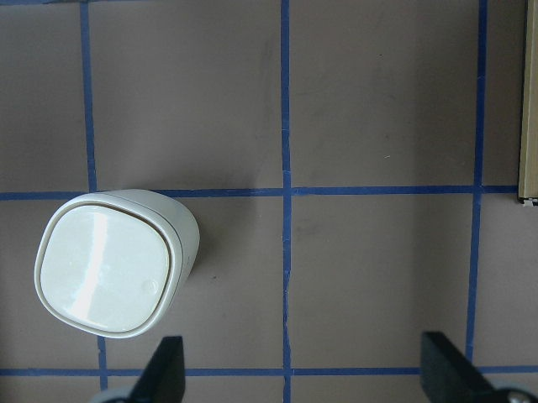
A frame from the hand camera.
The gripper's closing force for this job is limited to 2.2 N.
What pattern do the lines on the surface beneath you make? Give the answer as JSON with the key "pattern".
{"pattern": "grid"}
Compared with the jaws, is the can at column 109, row 272 on the left or the right? Reply in plain English.
Compared with the jaws, the can at column 109, row 272 is off to the left.
Along the gripper's pointing direction, would the can at column 109, row 272 lie beyond a 40cm advance? Answer yes or no.
no
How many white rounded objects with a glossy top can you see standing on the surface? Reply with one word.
One
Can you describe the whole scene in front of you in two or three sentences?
I'm looking down at a grey-brown surface divided up by blue lines. A white, rounded object with a glossy top stands on the left, and part of a tan object shows at the upper right edge. Dark gripper fingers are visible along the bottom of the view.
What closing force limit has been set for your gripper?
My gripper's closing force is limited to 2.2 N.
